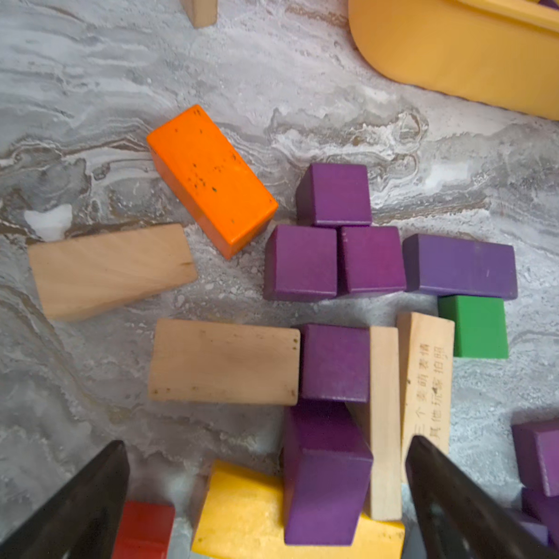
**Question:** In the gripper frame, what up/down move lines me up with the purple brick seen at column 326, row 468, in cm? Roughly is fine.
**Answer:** Go 3cm down.

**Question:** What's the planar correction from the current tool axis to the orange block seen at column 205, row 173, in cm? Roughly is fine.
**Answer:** Shift 3cm to the left and 6cm up.

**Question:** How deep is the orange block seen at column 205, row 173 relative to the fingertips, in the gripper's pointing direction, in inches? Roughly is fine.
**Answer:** Approx. 3in.

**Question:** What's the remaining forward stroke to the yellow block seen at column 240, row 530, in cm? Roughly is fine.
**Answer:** Around 1cm forward.

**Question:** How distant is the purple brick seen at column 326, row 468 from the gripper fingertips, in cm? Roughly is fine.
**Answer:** It's 4cm.

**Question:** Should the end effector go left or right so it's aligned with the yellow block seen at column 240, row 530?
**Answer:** Left for the yellow block seen at column 240, row 530.

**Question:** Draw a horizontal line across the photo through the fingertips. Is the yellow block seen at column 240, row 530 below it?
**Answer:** Yes.

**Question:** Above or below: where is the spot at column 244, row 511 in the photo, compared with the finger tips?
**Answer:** In the photo, the spot at column 244, row 511 is below the finger tips.

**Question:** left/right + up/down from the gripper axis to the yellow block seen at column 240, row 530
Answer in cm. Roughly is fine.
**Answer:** Go 1cm to the left and 6cm down.

